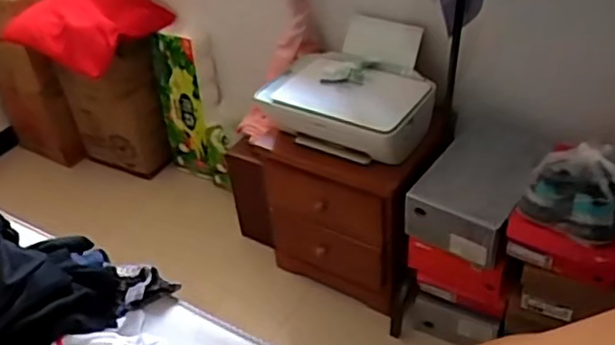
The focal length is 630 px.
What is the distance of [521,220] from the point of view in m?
1.308

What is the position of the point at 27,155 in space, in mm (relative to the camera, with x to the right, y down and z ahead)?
(-1102, -66, 2486)

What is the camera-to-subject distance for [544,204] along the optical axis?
4.158 feet

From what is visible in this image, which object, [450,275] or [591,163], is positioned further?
[450,275]

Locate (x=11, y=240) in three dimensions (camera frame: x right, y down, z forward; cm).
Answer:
(-54.3, 12.5, 115.7)

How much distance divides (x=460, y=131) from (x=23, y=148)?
1725 millimetres

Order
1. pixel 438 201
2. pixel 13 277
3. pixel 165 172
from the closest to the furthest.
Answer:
pixel 13 277
pixel 438 201
pixel 165 172

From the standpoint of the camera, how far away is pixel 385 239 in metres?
1.519

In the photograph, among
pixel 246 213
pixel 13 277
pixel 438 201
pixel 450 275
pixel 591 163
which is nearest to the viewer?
pixel 13 277

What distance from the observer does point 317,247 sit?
68.30 inches

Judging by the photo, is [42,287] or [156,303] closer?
[42,287]

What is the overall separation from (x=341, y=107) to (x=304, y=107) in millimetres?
101

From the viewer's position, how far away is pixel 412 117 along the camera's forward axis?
4.805ft

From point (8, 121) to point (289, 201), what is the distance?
52.52 inches

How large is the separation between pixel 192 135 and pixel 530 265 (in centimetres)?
126.3

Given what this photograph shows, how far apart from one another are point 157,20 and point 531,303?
135.5 centimetres

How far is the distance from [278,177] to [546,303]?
704 millimetres

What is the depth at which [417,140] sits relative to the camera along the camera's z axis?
1536 millimetres

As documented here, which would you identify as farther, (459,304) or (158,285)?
(459,304)

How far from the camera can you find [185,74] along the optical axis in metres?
2.085

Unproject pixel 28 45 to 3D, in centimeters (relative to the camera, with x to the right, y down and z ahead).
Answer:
(-90.5, -41.2, 204.9)

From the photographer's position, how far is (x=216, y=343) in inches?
46.11

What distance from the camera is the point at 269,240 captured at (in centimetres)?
199.4
